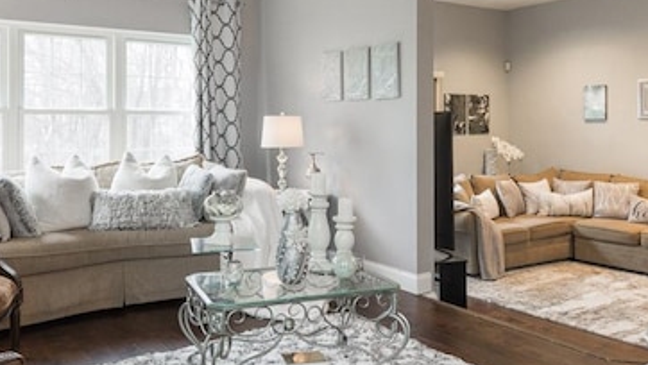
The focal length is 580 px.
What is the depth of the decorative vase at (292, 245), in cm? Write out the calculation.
Edge pixels: (293, 211), (293, 288)
Physical size ≈ 34.3 cm
Size in pixels = 288 − 211 = 77 px
Distance from the camera = focal length × physical size ÷ size in pixels = 580 × 34.3 ÷ 77 = 258.4 cm
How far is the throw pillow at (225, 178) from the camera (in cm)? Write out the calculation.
Edge pixels: (209, 171), (247, 178)
Physical size ≈ 28.3 cm
Size in pixels = √((247 − 209)² + (178 − 171)²) = 39 px
Distance from the camera = focal length × physical size ÷ size in pixels = 580 × 28.3 ÷ 39 = 420.9 cm
